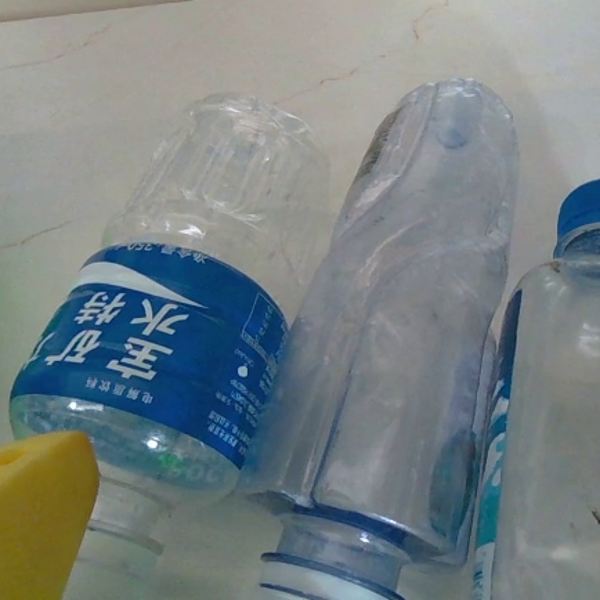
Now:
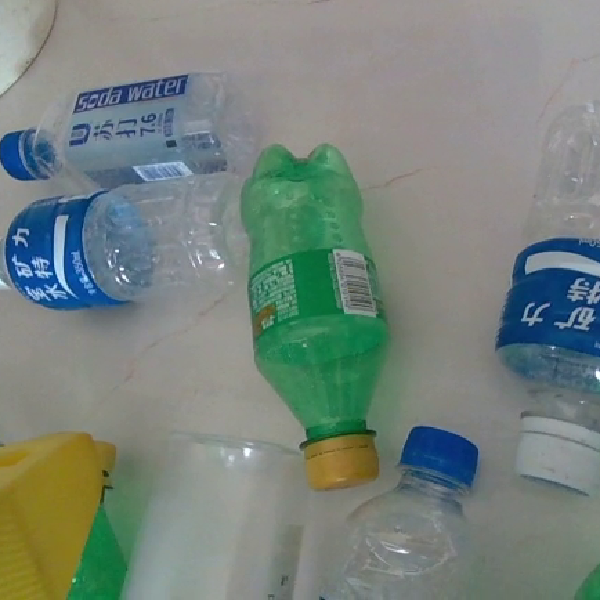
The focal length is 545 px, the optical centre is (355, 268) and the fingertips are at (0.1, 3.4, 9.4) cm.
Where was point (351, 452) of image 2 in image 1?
out of view
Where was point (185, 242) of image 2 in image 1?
out of view
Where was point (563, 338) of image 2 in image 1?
[46, 378]
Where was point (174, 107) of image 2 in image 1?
out of view
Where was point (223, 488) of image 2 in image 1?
out of view
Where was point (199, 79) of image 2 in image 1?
out of view
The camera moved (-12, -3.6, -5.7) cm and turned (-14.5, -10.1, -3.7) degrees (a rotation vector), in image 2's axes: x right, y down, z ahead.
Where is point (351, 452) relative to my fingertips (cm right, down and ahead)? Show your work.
Match in image 1: out of view, so can't triangulate
Depth by eye ≈ 21.3 cm
Right of the camera = (x − centre x) × depth ÷ focal length = (351 − 355) × 21.3 ÷ 545 = -0.2 cm
Down from the camera = (y − centre y) × depth ÷ focal length = (452 − 268) × 21.3 ÷ 545 = 7.2 cm
From the fingertips = (right, down, depth) − fingertips = (-0.2, 7.2, 21.3) − (0.1, 3.4, 9.4) = (-0.3, 3.8, 11.9) cm
Between the fingers? no
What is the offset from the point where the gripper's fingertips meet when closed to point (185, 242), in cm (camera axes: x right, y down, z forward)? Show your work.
Match in image 1: out of view, so can't triangulate
Depth by eye ≈ 26.5 cm
Right of the camera = (x − centre x) × depth ÷ focal length = (185 − 355) × 26.5 ÷ 545 = -8.3 cm
Down from the camera = (y − centre y) × depth ÷ focal length = (242 − 268) × 26.5 ÷ 545 = -1.3 cm
From the fingertips = (right, down, depth) − fingertips = (-8.3, -1.3, 26.5) − (0.1, 3.4, 9.4) = (-8.4, -4.7, 17.1) cm
Between the fingers? no
